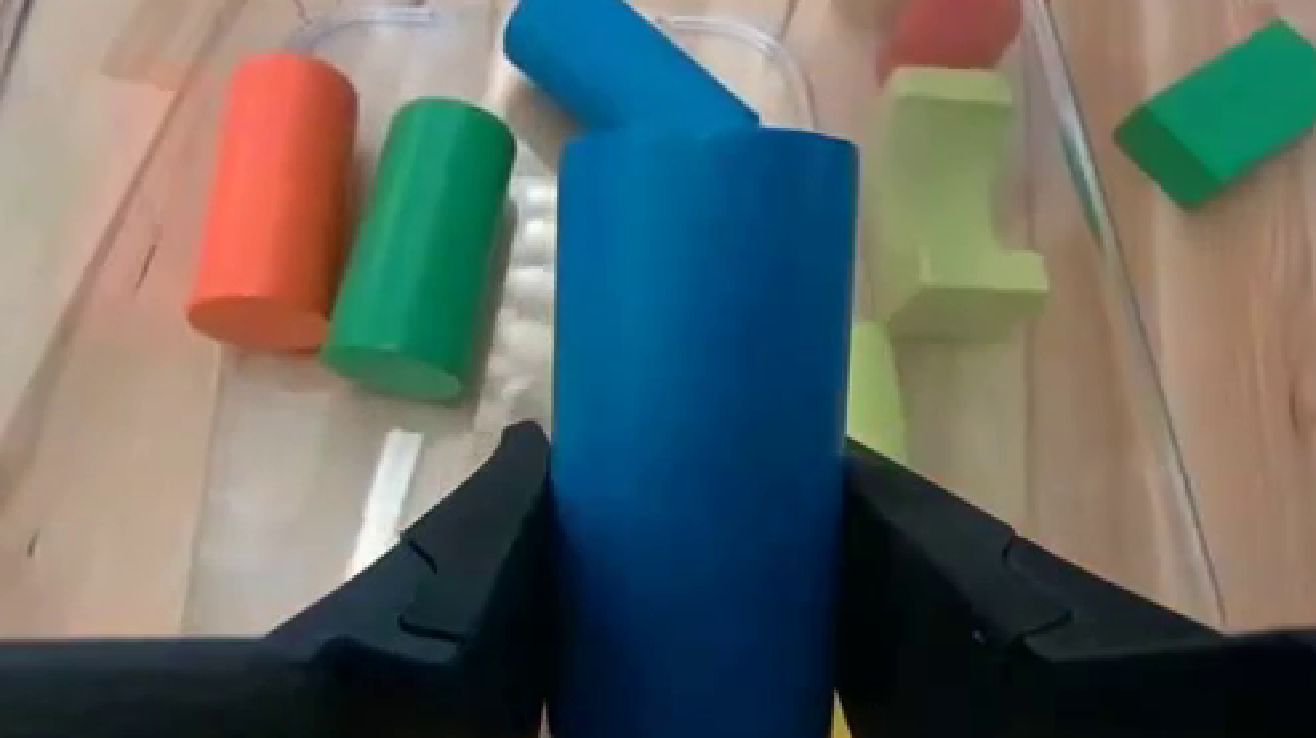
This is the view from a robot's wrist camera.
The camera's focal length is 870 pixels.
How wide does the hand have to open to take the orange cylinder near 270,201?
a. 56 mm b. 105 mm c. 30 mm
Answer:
c
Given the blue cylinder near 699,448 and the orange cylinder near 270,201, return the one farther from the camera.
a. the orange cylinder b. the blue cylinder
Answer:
a
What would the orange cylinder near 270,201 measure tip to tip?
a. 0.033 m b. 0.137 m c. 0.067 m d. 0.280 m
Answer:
c
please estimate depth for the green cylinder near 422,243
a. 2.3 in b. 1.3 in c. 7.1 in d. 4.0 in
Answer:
c
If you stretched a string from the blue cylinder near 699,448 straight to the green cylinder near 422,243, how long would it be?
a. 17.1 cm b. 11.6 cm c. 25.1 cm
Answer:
b
